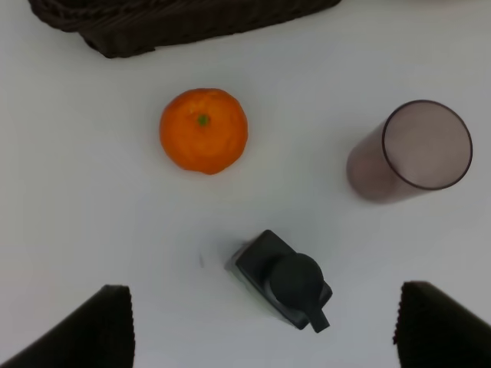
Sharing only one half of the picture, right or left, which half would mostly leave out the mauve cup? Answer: left
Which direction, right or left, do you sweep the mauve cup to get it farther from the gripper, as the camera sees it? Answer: right
